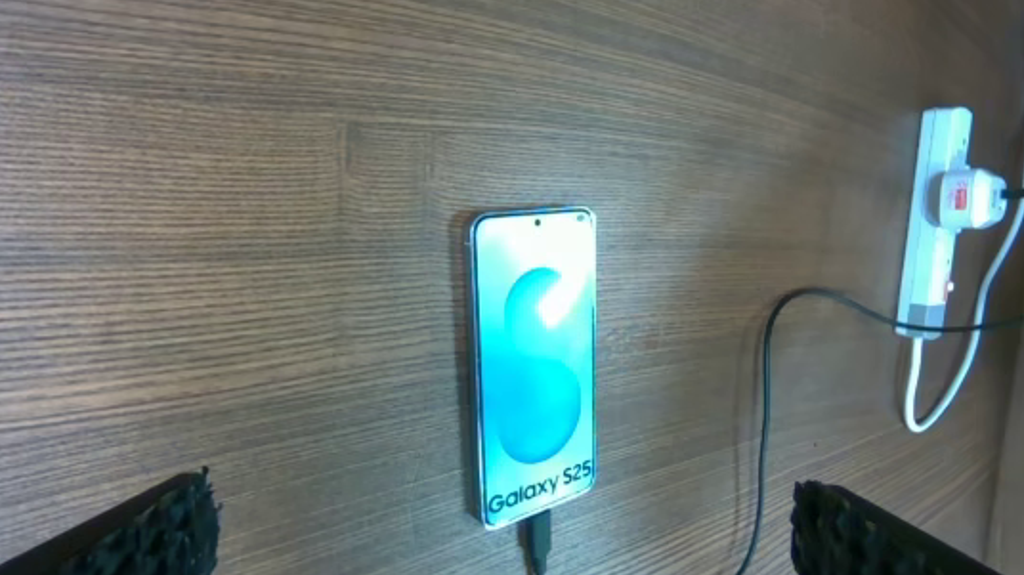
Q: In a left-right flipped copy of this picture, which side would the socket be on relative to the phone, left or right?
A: left
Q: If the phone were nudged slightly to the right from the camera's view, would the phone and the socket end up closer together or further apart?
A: closer together
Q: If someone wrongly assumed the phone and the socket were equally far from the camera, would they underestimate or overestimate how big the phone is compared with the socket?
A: overestimate
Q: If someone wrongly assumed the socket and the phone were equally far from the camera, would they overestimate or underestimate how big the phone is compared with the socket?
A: overestimate
